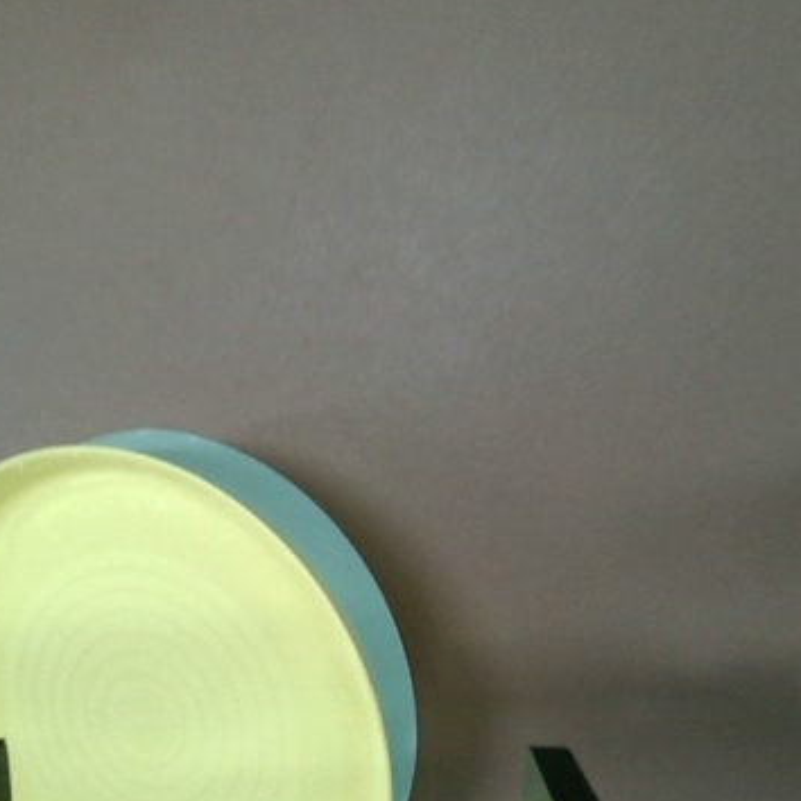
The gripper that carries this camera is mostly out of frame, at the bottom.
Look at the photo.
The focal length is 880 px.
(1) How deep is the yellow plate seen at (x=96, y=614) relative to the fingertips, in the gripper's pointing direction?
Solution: 131 mm
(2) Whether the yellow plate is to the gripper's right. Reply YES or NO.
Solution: NO
